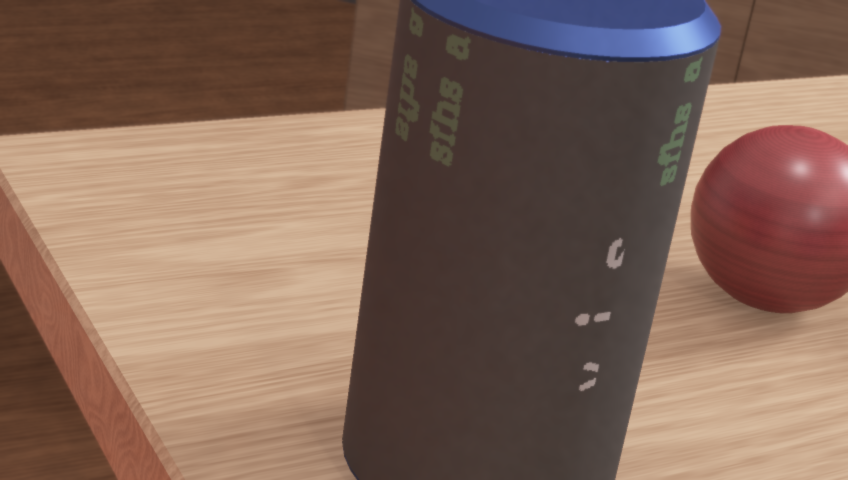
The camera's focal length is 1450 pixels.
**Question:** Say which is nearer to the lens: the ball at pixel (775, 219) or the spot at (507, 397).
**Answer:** spot at (507, 397)

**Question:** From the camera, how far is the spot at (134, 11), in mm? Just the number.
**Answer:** 3217

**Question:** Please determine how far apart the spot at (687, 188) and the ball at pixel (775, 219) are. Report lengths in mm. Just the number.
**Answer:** 112

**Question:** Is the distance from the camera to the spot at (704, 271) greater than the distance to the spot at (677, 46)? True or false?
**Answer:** true

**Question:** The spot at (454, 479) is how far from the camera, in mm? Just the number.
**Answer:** 314

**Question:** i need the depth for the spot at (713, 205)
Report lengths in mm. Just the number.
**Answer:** 425

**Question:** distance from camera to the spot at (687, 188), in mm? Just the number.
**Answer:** 523

